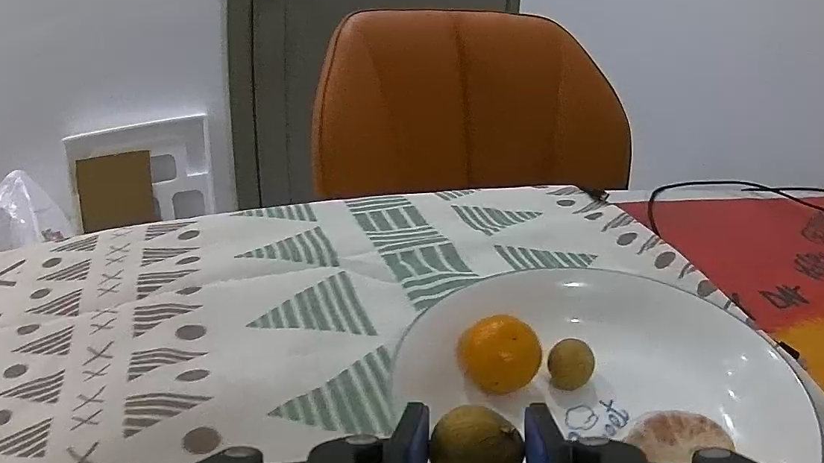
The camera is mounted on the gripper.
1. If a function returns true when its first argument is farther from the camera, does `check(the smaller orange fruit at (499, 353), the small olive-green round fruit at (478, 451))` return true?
Yes.
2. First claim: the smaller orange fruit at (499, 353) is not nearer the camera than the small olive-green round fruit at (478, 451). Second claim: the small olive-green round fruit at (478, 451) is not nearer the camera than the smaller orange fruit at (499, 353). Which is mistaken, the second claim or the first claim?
The second claim.
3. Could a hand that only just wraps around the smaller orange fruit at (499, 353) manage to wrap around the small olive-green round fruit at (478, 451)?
Yes.
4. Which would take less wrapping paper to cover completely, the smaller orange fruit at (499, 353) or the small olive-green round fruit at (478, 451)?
The small olive-green round fruit.
